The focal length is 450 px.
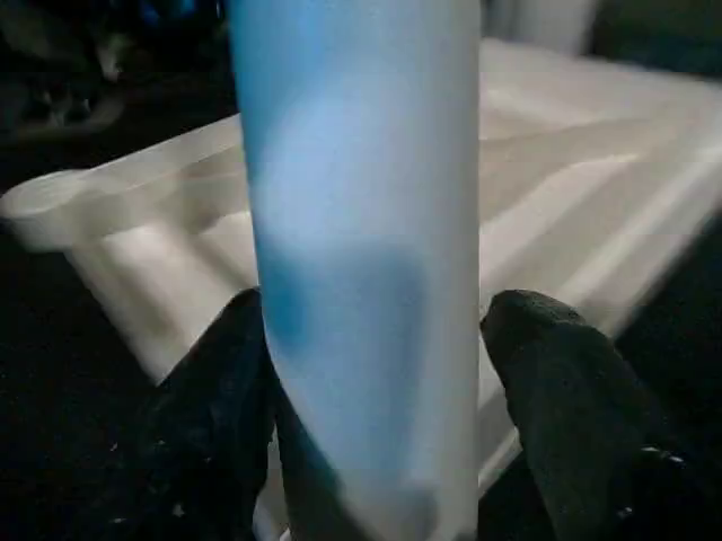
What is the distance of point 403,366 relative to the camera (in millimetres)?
71

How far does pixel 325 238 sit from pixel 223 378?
0.026 meters

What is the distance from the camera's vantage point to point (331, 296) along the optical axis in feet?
0.221

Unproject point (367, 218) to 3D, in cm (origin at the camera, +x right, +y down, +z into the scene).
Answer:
(0.1, -0.8, 6.4)

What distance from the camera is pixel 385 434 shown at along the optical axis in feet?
0.239

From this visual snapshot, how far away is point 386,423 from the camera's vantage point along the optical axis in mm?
72

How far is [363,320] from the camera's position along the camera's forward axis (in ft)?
0.223

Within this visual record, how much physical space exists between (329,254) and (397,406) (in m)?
0.027

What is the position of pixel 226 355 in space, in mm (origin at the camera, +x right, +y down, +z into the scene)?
(-22, 13, 70)

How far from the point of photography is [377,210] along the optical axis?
2.52 inches

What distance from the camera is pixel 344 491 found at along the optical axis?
0.250ft

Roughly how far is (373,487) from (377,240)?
0.043 m

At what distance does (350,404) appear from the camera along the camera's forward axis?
7.1 cm
